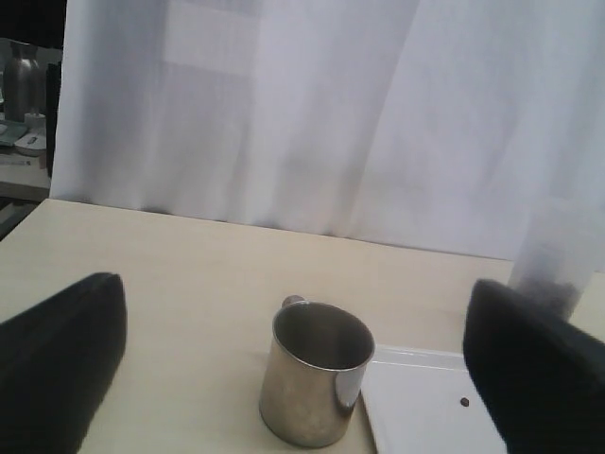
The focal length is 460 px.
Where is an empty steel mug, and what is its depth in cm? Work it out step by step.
Position in the image: (317, 374)
Edge pixels: (268, 359), (359, 391)
Size in pixels = √((359 - 268)² + (391 - 359)²) = 96 px
Physical size ≈ 7.4 cm
Distance = focal length · physical size / size in pixels = 460 · 7.4 / 96 = 35.5 cm
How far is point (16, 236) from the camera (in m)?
0.56
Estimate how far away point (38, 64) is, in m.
0.93
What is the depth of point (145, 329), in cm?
44.7
